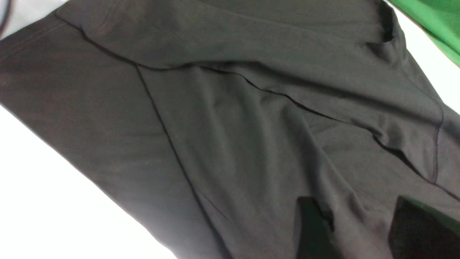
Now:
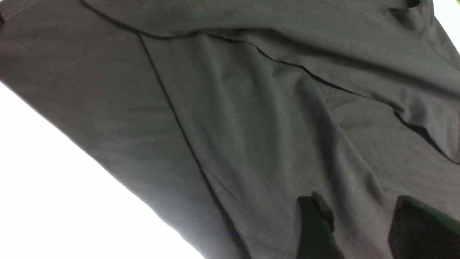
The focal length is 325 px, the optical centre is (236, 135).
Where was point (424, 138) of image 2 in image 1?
[402, 160]
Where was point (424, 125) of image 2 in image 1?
[402, 148]
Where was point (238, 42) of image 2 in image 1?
[228, 74]
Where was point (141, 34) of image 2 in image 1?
[138, 66]
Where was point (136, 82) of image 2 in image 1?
[133, 110]
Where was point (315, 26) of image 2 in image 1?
[298, 59]
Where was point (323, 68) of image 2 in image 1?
[306, 96]
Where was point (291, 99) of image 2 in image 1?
[278, 124]
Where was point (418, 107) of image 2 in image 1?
[395, 132]
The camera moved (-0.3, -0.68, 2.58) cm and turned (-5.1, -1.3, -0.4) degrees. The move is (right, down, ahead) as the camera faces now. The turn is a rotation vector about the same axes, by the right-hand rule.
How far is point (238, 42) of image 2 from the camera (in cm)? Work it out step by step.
Match in image 1: (228, 74)
Lens distortion: small
Corrected for the turn = (228, 74) rotated by (5.1, 1.3, 0.4) degrees = (236, 43)
Parallax in x = 236 - 238 = -2 px, too small to triangulate
Depth ~ 39.5 cm
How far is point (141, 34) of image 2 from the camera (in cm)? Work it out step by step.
Match in image 1: (138, 66)
Lens distortion: small
Corrected for the turn = (138, 66) rotated by (5.1, 1.3, 0.4) degrees = (144, 35)
Parallax in x = 144 - 141 = 3 px, too small to triangulate
Depth ~ 37.7 cm
